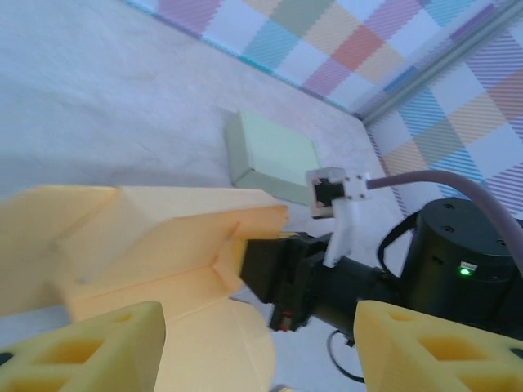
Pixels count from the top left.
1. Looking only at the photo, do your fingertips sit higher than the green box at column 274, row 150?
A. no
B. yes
A.
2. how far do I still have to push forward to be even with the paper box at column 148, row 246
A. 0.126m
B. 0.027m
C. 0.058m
A.
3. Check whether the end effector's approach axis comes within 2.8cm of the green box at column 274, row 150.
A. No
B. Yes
A.
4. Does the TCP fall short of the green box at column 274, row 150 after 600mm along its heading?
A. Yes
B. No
B.
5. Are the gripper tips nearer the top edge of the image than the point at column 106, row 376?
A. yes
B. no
A.
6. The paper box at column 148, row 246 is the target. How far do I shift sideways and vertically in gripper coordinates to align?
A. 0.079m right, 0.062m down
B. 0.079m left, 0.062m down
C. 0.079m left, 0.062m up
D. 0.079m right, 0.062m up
B.
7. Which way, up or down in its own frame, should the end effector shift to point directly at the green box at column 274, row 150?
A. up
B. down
B.
